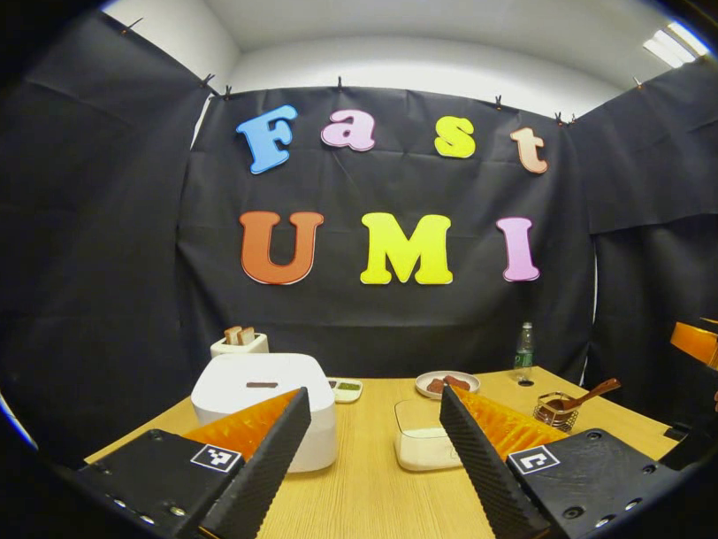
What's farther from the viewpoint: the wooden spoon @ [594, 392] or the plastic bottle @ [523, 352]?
The plastic bottle is more distant.
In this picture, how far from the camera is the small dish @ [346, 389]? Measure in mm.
It's 755 mm away.
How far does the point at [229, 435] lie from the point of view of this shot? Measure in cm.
8.6 cm, roughly.
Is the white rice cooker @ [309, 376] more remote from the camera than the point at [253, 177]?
no
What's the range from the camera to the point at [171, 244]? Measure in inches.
About 35.0 in.
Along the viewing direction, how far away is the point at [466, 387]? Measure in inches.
The camera is 28.3 in from the point at [466, 387].
